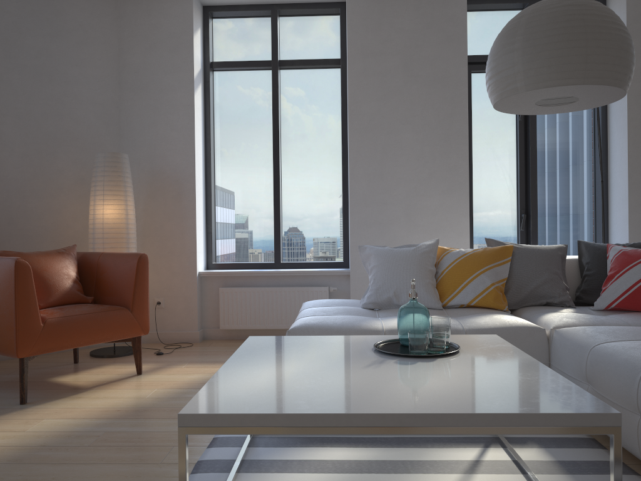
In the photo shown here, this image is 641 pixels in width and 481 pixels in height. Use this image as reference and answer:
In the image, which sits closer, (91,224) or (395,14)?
(91,224)

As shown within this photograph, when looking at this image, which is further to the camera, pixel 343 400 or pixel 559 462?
pixel 559 462

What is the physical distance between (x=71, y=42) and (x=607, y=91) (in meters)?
3.99

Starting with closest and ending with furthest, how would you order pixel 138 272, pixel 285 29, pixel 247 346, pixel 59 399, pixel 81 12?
pixel 247 346 → pixel 59 399 → pixel 138 272 → pixel 81 12 → pixel 285 29

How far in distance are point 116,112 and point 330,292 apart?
2377 millimetres

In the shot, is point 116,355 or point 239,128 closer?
point 116,355

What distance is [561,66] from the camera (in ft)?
7.08

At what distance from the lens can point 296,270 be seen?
15.7ft

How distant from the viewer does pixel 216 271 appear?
4.77 meters

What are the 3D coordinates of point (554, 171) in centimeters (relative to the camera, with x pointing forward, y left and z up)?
(506, -214, 63)

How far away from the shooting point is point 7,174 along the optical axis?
4.15 m

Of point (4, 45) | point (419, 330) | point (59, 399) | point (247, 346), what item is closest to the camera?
point (419, 330)

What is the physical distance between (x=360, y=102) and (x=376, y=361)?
10.3 ft

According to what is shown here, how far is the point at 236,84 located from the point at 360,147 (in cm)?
140

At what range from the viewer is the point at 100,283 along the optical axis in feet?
12.2

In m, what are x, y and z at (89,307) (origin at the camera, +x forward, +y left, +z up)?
(3.42, 1.42, -0.41)

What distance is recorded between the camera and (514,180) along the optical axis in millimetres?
5076

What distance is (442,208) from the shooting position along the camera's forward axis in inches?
183

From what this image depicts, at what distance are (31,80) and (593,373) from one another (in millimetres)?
4274

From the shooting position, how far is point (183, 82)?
4.71 metres

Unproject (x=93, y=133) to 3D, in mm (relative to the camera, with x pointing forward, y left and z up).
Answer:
(4584, 1874, 887)

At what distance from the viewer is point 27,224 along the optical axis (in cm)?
425

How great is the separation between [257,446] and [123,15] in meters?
3.94
